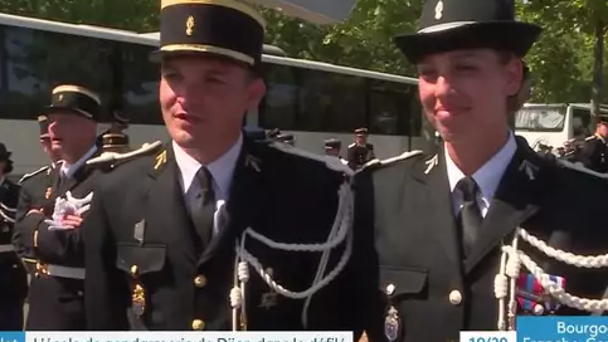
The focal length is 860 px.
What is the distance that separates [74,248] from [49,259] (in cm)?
17

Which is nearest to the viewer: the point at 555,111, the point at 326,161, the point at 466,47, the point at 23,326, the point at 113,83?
the point at 466,47

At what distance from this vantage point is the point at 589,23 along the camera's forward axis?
385 inches

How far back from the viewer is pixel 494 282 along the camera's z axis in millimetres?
2290

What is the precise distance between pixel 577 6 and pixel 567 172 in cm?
789

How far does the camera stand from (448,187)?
93.7 inches

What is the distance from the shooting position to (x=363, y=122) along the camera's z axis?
19267 millimetres

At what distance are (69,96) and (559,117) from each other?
2553cm

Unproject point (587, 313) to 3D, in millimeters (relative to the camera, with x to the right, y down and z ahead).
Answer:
(744, 375, 2280)

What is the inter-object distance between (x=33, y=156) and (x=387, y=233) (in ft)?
34.3

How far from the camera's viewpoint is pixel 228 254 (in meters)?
2.44

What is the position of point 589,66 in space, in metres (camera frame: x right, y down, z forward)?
(9.53, -3.51, 28.87)

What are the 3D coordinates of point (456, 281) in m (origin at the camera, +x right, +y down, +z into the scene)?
(0.40, 0.29, 2.30)

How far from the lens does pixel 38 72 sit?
11934 mm

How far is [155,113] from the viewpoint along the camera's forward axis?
13.7 m

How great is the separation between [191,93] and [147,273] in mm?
544

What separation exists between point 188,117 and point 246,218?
0.34 meters

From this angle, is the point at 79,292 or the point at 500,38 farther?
the point at 79,292

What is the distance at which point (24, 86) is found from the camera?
1179 cm

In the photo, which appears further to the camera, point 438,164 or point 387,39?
point 387,39

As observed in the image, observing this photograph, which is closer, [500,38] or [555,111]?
[500,38]

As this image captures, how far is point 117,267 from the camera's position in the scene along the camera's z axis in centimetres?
257

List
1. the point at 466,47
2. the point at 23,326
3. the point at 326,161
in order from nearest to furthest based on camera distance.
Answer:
the point at 466,47 < the point at 326,161 < the point at 23,326
